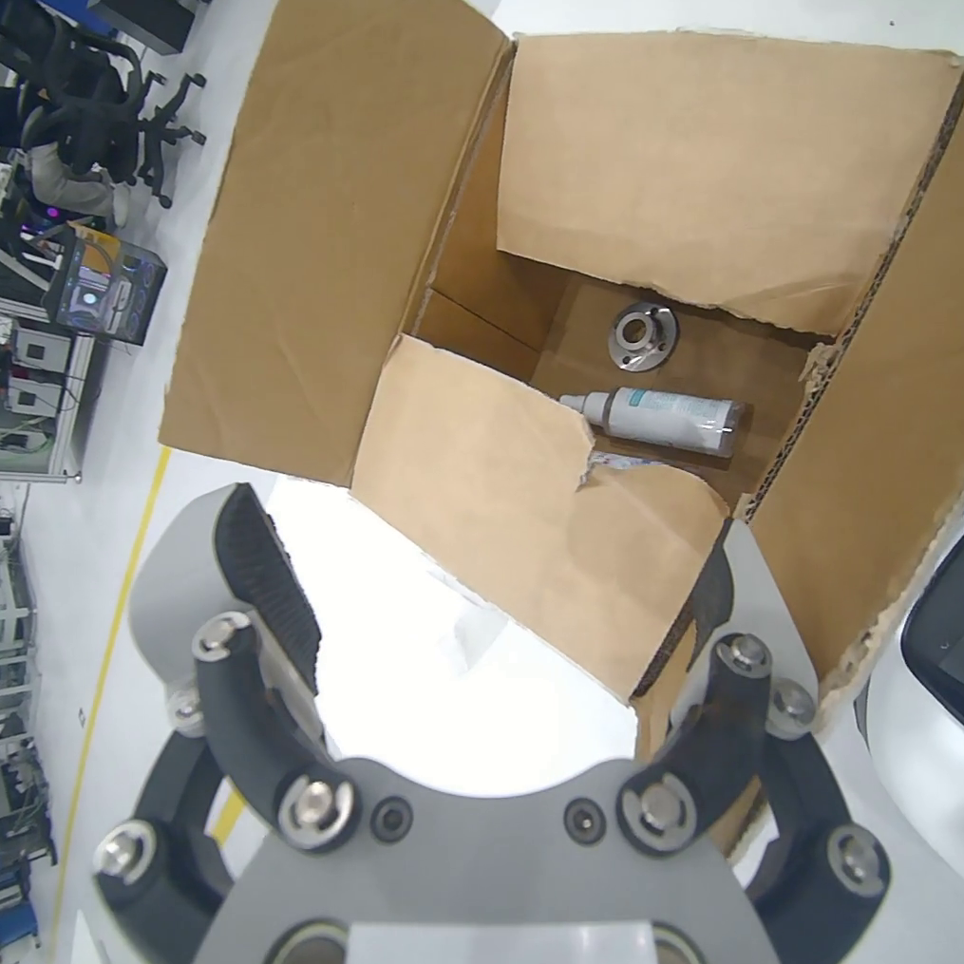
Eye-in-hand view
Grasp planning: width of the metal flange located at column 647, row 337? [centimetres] 5.1 cm
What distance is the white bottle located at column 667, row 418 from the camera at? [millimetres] 322 mm
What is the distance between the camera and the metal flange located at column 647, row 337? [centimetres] 34.1 cm
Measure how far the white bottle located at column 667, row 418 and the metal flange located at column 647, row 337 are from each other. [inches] 2.7 in
